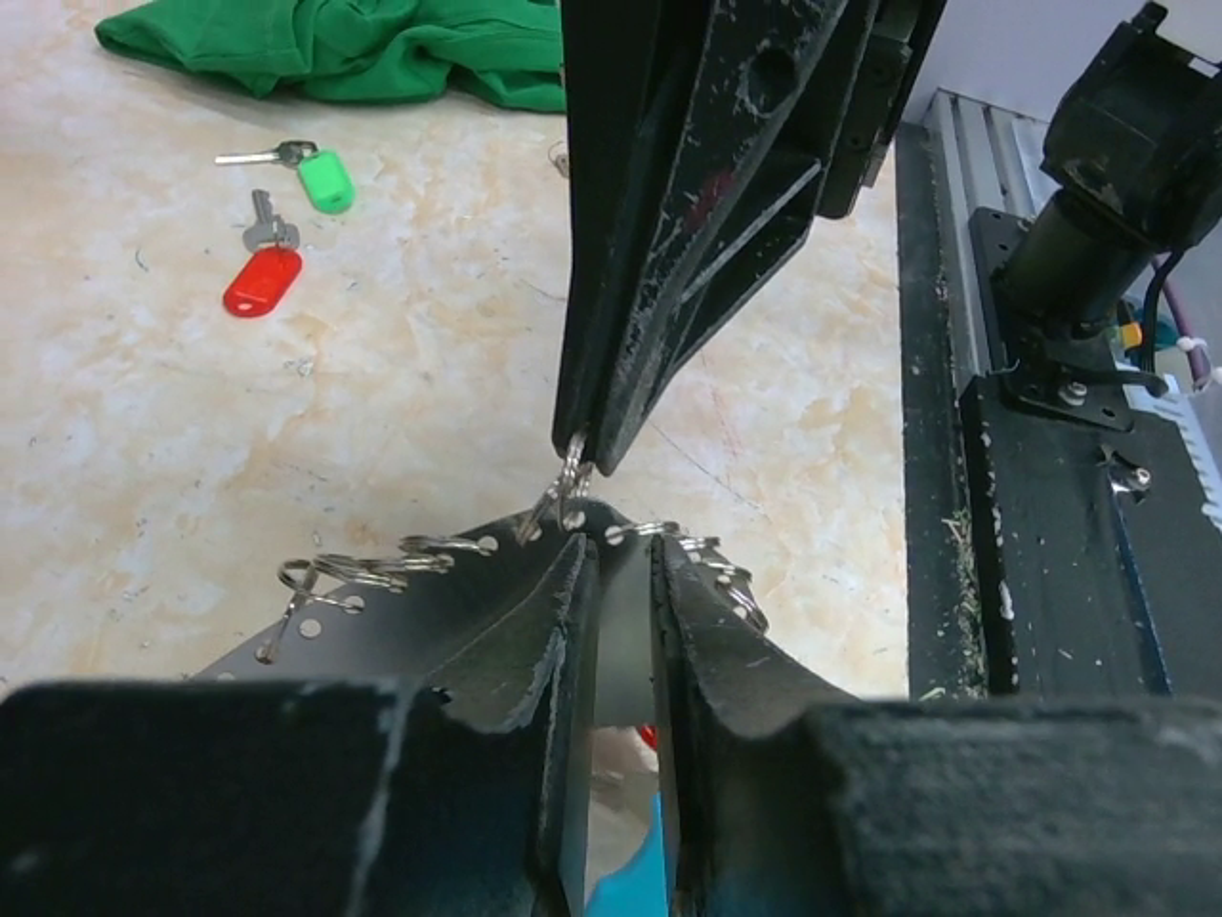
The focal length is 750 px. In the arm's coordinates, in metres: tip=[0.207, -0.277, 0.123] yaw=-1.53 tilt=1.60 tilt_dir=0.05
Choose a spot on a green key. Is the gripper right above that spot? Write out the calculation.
Green key: at (325, 176)
Where the gripper would land: (618, 587)
Error right in the picture ≈ -0.150 m
Error up in the picture ≈ 0.283 m
Picture right, in the arm's axes = (cos(yaw), sin(yaw)) = (cos(-1.53), sin(-1.53)) = (0.041, -0.999)
Picture up, in the arm's axes = (-sin(yaw), cos(yaw)) = (0.999, 0.041)
Move = error right * picture right + error up * picture up = -0.150 * (0.041, -0.999) + 0.283 * (0.999, 0.041) = (0.277, 0.161) m
Target = tip + move = (0.207, -0.277) + (0.277, 0.161) = (0.484, -0.116) m
Distance to move = sqrt(0.277^2 + 0.161^2) = 0.320 m
Lined up (within 0.02 m)? 0.320 >= 0.02, so no
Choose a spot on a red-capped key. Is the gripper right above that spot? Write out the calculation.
Red-capped key: at (273, 268)
Where the gripper would land: (618, 587)
Error right in the picture ≈ -0.154 m
Error up in the picture ≈ 0.208 m
Picture right, in the arm's axes = (cos(yaw), sin(yaw)) = (cos(-1.53), sin(-1.53)) = (0.041, -0.999)
Picture up, in the arm's axes = (-sin(yaw), cos(yaw)) = (0.999, 0.041)
Move = error right * picture right + error up * picture up = -0.154 * (0.041, -0.999) + 0.208 * (0.999, 0.041) = (0.201, 0.162) m
Target = tip + move = (0.207, -0.277) + (0.201, 0.162) = (0.408, -0.115) m
Distance to move = sqrt(0.201^2 + 0.162^2) = 0.258 m
Lined up (within 0.02 m)? 0.258 >= 0.02, so no
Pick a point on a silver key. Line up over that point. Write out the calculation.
Silver key: at (291, 151)
Where the gripper would land: (618, 587)
Error right in the picture ≈ -0.175 m
Error up in the picture ≈ 0.307 m
Picture right, in the arm's axes = (cos(yaw), sin(yaw)) = (cos(-1.53), sin(-1.53)) = (0.041, -0.999)
Picture up, in the arm's axes = (-sin(yaw), cos(yaw)) = (0.999, 0.041)
Move = error right * picture right + error up * picture up = -0.175 * (0.041, -0.999) + 0.307 * (0.999, 0.041) = (0.300, 0.187) m
Target = tip + move = (0.207, -0.277) + (0.300, 0.187) = (0.507, -0.090) m
Distance to move = sqrt(0.300^2 + 0.187^2) = 0.354 m
Lined up before the move (within 0.02 m)? 0.354 >= 0.02, so no
